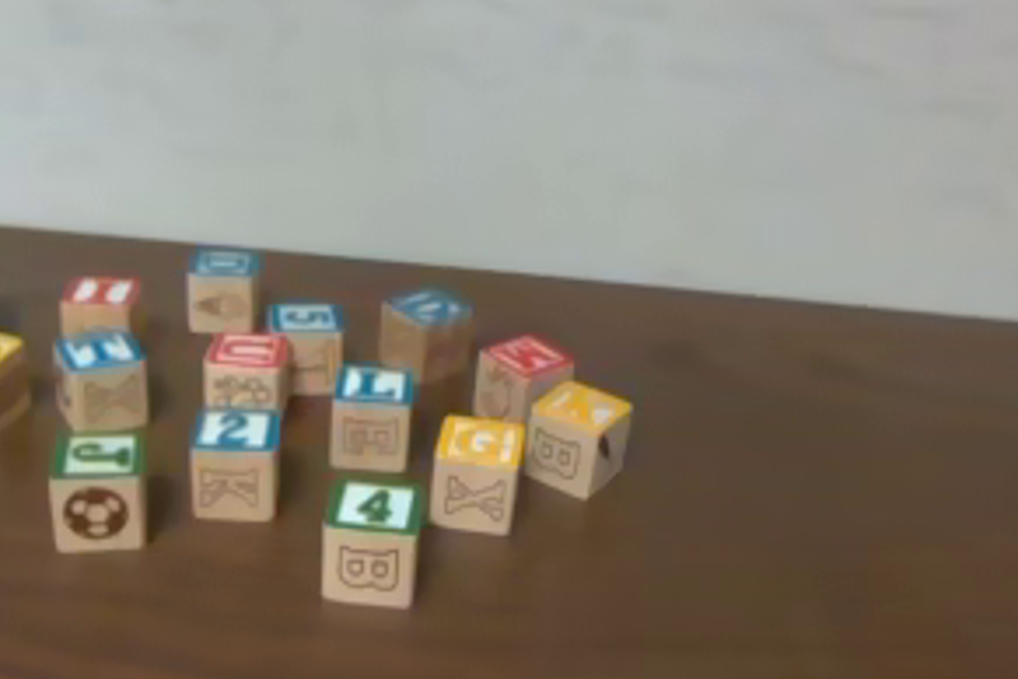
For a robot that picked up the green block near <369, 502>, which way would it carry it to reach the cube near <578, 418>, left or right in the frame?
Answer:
right
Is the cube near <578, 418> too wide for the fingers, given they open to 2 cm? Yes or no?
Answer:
yes
